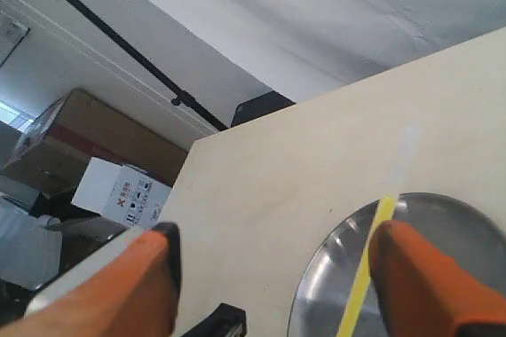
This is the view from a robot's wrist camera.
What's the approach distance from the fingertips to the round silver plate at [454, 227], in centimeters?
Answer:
26.6
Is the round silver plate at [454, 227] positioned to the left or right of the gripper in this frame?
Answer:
right
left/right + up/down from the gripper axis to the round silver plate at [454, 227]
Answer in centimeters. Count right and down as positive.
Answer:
(17.0, 15.9)
